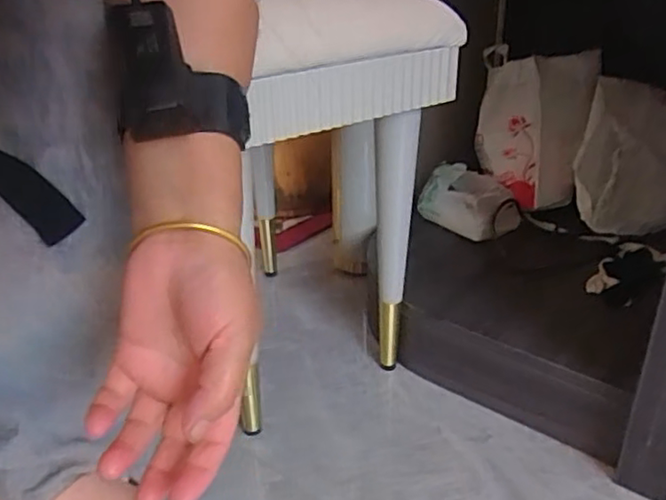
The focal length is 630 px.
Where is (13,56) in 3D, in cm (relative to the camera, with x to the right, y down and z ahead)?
(-19.4, -11.8, 38.6)

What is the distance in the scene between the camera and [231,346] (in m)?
0.314

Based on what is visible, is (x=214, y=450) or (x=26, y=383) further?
(x=26, y=383)

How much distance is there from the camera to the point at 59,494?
1.735 ft

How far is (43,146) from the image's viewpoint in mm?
403

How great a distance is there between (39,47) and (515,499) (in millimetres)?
565

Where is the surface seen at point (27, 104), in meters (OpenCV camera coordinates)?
(-0.189, -0.090, 0.394)

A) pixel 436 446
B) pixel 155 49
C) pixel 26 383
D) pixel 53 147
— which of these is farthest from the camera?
pixel 436 446

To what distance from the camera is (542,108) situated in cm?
92.8

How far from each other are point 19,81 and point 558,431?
24.37 inches

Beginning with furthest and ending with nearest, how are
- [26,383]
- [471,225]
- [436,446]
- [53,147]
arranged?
1. [471,225]
2. [436,446]
3. [26,383]
4. [53,147]

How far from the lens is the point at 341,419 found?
73.3cm

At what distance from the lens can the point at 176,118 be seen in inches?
12.03

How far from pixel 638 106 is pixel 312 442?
63.2cm

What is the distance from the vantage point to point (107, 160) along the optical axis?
407 millimetres

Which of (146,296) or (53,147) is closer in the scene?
(146,296)

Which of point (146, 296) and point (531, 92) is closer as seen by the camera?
point (146, 296)

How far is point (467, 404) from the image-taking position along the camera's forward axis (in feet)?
2.470

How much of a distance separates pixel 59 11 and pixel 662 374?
0.555m

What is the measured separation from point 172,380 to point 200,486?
58 millimetres

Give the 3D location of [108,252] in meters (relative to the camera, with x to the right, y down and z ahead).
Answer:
(-0.156, 0.002, 0.442)

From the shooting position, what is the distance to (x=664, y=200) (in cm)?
89.0

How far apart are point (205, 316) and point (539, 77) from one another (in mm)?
772
